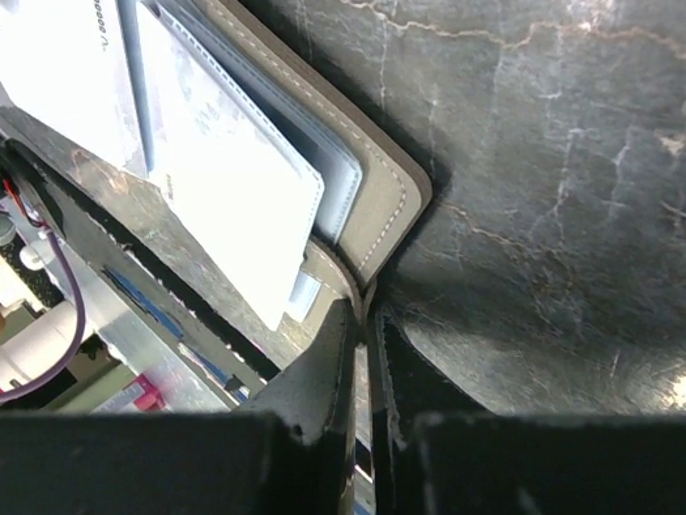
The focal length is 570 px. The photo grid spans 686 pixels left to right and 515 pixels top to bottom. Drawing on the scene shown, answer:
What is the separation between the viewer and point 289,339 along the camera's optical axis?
0.229m

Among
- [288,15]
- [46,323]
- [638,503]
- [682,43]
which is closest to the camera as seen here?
[638,503]

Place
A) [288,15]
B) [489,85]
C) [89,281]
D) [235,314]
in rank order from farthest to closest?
1. [89,281]
2. [235,314]
3. [288,15]
4. [489,85]

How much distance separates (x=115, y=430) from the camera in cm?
3.4

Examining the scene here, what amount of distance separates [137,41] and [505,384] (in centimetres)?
11.8

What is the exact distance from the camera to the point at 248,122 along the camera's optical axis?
0.120 meters

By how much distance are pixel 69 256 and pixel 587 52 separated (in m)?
0.578

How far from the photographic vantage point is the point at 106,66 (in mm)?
145

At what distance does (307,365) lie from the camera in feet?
0.320

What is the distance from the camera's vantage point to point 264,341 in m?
0.260

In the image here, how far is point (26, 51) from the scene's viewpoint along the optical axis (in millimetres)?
170

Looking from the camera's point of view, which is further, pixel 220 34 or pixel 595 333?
pixel 220 34

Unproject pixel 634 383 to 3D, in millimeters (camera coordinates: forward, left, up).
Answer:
(97, -52, -22)

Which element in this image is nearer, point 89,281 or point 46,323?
point 89,281

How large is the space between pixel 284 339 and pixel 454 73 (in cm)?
16.6

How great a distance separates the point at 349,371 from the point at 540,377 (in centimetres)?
4.7

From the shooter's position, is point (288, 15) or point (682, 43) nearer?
point (682, 43)

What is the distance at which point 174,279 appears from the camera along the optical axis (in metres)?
0.323

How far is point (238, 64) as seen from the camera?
119mm

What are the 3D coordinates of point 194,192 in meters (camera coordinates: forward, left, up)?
(0.165, 0.043, 0.019)

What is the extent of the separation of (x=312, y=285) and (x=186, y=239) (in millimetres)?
109

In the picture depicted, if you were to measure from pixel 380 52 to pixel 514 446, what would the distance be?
7.7cm

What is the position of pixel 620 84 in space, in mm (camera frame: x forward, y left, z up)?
(67, -34, 21)
